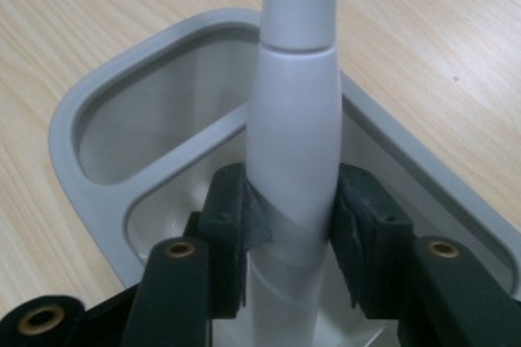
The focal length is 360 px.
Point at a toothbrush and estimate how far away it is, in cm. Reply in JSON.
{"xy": [293, 105], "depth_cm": 7.8}
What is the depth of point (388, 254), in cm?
7.3
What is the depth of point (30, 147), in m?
0.212
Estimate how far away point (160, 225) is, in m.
0.193
